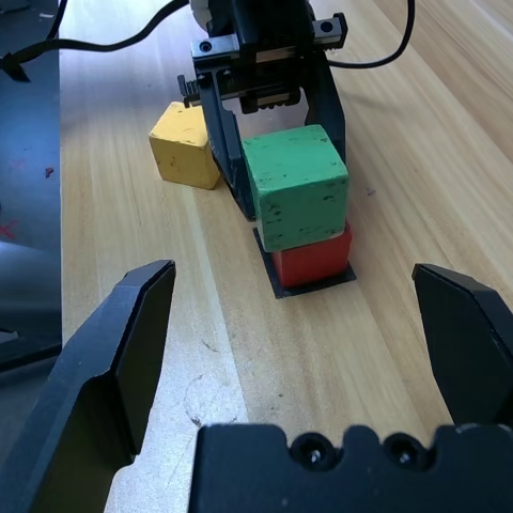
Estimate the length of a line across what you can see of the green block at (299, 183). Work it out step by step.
Physical size ≈ 5.5 cm
Opposite edges: (288, 129), (312, 243)
Apparent size = sqrt((312 - 288)^2 + (243 - 129)^2) = 116 px
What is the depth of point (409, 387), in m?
0.210
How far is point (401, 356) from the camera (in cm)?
21.9
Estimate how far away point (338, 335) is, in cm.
22.8
